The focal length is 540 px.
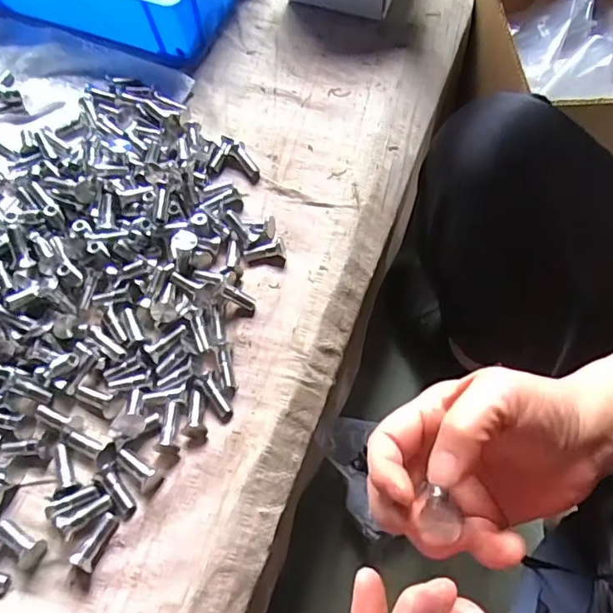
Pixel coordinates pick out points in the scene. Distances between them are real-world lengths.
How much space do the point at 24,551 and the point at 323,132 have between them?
0.420 m

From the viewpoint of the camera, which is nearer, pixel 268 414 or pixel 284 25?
pixel 268 414

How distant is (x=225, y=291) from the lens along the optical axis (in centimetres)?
44.2

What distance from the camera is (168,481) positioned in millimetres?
405

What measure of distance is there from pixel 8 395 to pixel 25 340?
4.3cm

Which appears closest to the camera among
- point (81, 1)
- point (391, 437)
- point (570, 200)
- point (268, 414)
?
point (391, 437)

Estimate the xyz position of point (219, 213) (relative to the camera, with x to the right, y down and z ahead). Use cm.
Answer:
(-7.7, -8.5, 48.6)

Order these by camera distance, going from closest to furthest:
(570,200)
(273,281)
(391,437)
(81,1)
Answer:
(391,437)
(570,200)
(273,281)
(81,1)

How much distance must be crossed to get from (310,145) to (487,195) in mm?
210

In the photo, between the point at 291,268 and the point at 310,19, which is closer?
the point at 291,268

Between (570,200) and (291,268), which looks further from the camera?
(291,268)

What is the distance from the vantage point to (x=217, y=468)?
408 millimetres

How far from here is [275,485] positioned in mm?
412

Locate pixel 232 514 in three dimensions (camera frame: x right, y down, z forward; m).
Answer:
(-0.050, 0.143, 0.391)

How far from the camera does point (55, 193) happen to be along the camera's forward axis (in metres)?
0.493

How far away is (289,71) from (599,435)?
1.541 ft

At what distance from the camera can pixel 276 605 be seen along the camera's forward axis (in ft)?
2.104

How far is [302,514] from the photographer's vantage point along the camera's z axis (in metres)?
0.677

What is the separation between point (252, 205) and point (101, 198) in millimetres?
133

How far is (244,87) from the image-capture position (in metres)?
0.565

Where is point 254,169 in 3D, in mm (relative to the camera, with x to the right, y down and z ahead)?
(-49, -132, 511)

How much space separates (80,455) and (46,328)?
0.104 m

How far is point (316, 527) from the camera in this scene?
2.206 feet
